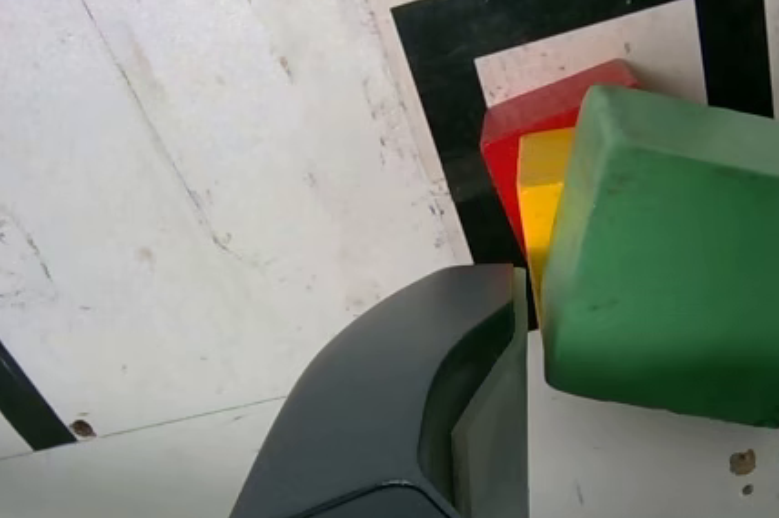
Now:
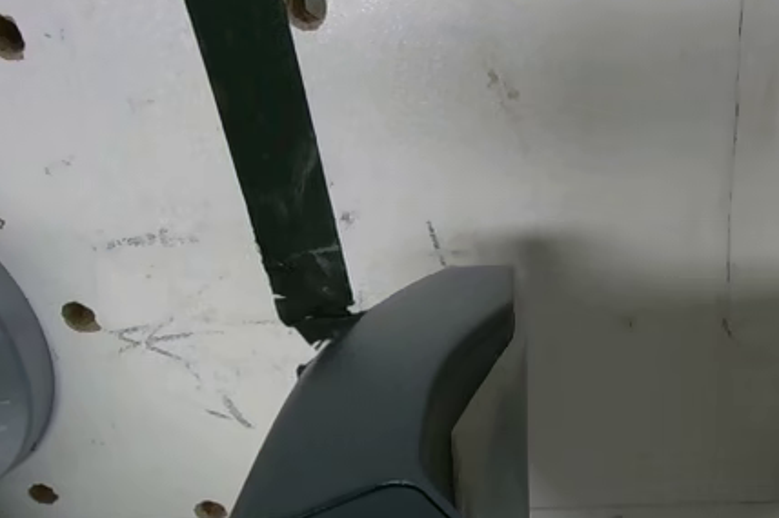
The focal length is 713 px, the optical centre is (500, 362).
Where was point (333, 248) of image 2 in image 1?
out of view
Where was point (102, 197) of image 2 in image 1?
out of view
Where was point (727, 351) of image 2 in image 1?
[231, 261]
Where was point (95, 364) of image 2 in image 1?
out of view
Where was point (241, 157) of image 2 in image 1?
out of view
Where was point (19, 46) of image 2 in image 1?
out of view
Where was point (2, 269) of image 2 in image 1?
out of view
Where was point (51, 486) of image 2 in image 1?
out of view
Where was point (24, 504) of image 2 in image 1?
out of view
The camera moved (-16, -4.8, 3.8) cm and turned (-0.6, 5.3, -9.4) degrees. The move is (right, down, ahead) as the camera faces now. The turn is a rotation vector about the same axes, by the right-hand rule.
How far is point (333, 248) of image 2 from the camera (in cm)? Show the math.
In image 1: out of view, so can't triangulate
Estimated depth ≈ 17.0 cm
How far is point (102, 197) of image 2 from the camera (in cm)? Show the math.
In image 1: out of view, so can't triangulate
Estimated depth ≈ 16.4 cm
